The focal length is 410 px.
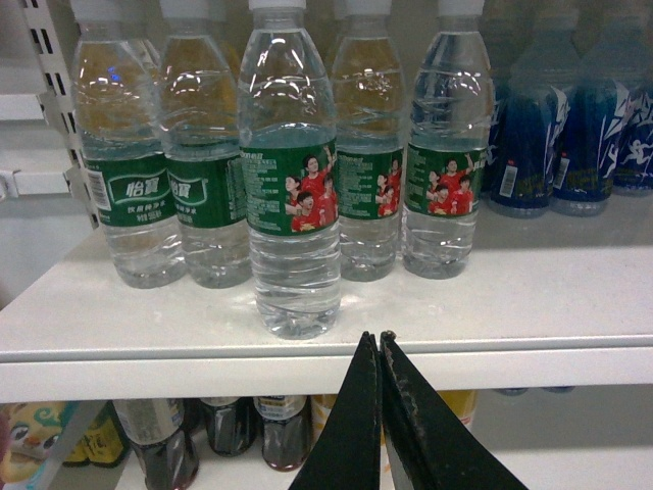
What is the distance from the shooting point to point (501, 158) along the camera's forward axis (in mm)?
488

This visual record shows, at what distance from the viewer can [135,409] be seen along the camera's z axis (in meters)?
0.42

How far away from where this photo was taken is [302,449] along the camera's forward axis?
1.664 feet

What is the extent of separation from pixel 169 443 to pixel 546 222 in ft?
1.65

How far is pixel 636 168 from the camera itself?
526mm

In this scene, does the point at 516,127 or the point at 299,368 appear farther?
the point at 516,127

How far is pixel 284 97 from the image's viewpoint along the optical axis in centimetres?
22.5

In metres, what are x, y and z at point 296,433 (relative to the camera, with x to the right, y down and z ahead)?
(-0.046, 0.215, 0.487)

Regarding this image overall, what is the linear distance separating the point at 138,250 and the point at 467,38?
0.31 meters

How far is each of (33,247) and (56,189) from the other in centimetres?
13.1

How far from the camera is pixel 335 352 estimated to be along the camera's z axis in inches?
11.68

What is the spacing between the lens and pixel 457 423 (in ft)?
0.23

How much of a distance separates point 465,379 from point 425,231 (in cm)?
12.6

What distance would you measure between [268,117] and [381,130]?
10.8 cm

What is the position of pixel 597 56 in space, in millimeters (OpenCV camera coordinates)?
(281, -211, 431)

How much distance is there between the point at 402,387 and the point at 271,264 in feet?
0.66

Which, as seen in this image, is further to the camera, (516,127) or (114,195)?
(516,127)

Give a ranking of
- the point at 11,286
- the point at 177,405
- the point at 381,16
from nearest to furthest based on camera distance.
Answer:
the point at 381,16 → the point at 177,405 → the point at 11,286

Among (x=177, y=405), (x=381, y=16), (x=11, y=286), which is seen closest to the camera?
(x=381, y=16)

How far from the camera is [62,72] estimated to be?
51.6 cm

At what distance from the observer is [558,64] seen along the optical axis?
16.55 inches

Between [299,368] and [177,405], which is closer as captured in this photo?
[299,368]

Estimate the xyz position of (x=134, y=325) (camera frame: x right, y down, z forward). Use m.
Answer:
(-0.158, 0.056, 0.319)
